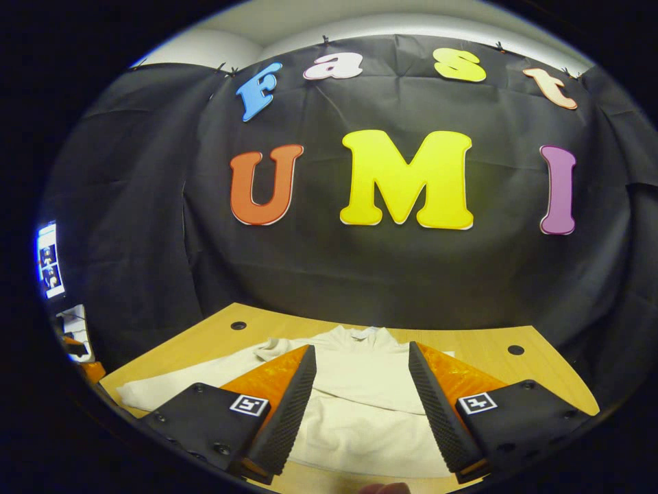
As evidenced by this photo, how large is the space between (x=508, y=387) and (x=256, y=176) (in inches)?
31.53

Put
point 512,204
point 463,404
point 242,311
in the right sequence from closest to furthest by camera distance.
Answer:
point 463,404, point 512,204, point 242,311

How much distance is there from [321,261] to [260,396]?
1.906 ft

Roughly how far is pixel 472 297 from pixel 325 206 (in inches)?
20.77

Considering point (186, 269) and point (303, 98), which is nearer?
point (303, 98)

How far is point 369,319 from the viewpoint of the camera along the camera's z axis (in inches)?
25.23

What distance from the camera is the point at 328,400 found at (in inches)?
13.49

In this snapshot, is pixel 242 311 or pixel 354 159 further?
pixel 242 311

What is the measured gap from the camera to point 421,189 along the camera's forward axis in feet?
1.70

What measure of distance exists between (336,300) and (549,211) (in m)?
0.73

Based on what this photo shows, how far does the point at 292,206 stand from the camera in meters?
0.66

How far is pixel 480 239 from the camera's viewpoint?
48.1 cm

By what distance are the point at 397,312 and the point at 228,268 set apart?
0.65 meters

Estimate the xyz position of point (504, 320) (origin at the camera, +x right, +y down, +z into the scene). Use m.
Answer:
(0.547, 0.267, 0.498)

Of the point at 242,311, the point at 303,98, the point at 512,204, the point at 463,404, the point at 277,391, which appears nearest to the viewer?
the point at 463,404

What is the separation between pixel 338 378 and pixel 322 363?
66 millimetres

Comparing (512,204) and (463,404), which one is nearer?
(463,404)

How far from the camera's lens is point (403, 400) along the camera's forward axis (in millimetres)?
317

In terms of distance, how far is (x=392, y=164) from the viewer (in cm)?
53.5

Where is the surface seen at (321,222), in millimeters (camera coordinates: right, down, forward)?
(-22, -80, 637)

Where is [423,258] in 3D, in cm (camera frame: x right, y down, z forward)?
(25.3, 3.4, 54.8)

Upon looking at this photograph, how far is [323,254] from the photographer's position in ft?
2.14

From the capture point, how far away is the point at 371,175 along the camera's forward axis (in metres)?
0.56
